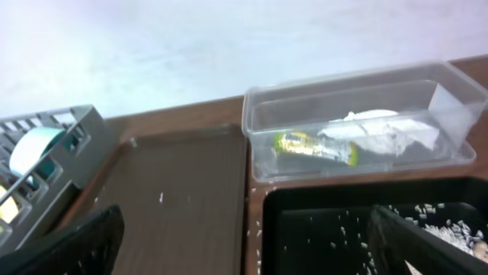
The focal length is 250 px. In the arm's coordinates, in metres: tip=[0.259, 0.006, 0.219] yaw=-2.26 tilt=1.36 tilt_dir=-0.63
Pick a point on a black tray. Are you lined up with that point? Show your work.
Black tray: at (302, 224)
Spot straight below the gripper: below the image
Offset right in the image ≈ 0.026 m
Offset up in the image ≈ 0.141 m
Image right, in the arm's axes = (cos(yaw), sin(yaw)) = (cos(-2.26), sin(-2.26)) = (-0.636, -0.772)
Image up, in the arm's axes = (-sin(yaw), cos(yaw)) = (0.772, -0.636)
Move = offset right * image right + offset up * image up = 0.026 * (-0.636, -0.772) + 0.141 * (0.772, -0.636) = (0.092, -0.110) m
Goal = tip + move = (0.259, 0.006) + (0.092, -0.110) = (0.351, -0.104) m
Length of the move = sqrt(0.092^2 + (-0.110)^2) = 0.143 m
Lined up (within 0.02 m)? 0.143 >= 0.02, so no
